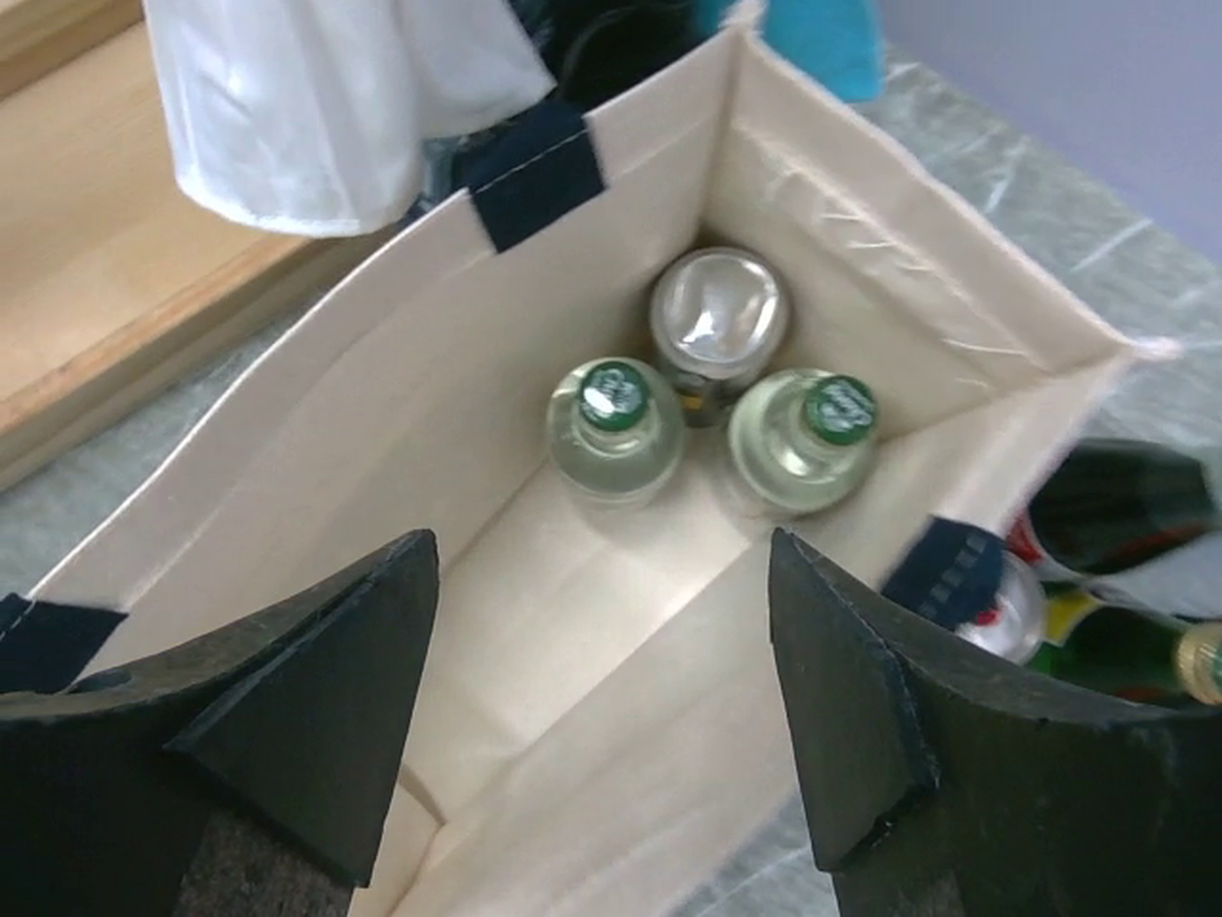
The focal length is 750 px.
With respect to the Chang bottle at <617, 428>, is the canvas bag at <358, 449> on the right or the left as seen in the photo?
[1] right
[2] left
2
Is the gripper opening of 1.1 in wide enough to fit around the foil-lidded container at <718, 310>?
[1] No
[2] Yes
1
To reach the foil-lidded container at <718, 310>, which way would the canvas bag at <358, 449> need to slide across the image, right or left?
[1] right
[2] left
1
